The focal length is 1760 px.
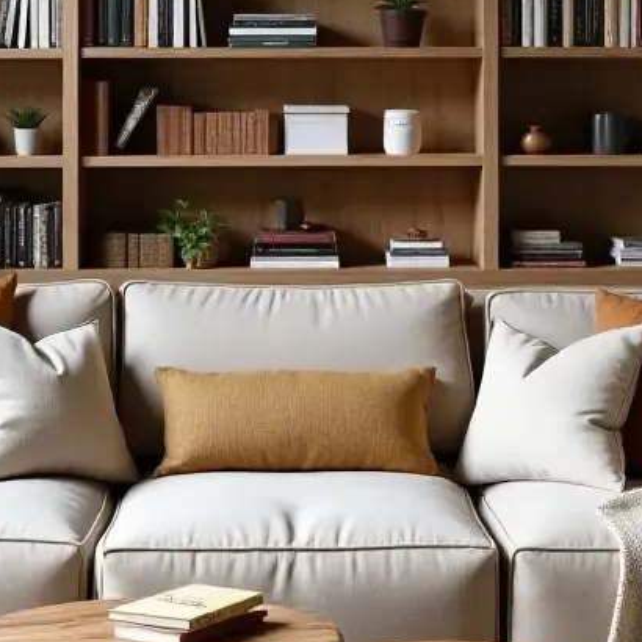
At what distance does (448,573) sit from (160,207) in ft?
5.82

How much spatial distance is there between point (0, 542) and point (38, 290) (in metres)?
0.92

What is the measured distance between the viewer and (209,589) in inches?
120

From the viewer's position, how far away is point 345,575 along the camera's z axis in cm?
348

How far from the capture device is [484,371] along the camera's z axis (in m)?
4.21

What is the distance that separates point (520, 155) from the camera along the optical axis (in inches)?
183

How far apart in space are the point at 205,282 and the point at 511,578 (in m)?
1.29

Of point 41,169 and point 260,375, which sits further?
point 41,169

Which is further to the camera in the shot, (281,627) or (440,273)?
(440,273)

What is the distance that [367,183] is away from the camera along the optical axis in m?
4.89

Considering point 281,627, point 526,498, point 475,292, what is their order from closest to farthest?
point 281,627 < point 526,498 < point 475,292

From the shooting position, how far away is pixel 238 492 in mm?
3727

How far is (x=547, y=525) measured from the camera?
3.56m

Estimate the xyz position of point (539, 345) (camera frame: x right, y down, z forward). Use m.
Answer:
(0.51, 0.05, 4.12)

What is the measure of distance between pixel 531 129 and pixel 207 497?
1.60m

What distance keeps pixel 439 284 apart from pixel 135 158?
88cm

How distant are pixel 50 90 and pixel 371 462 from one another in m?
1.54

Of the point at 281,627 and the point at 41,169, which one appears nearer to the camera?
the point at 281,627

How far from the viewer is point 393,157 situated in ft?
15.2

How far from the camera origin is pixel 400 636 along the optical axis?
3.49 meters

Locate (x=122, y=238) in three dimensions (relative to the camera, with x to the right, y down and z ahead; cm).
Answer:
(-53, -22, 468)

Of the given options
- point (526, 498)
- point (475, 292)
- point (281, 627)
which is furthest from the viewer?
point (475, 292)

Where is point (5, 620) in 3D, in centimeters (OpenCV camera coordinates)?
(-54, 51, 307)
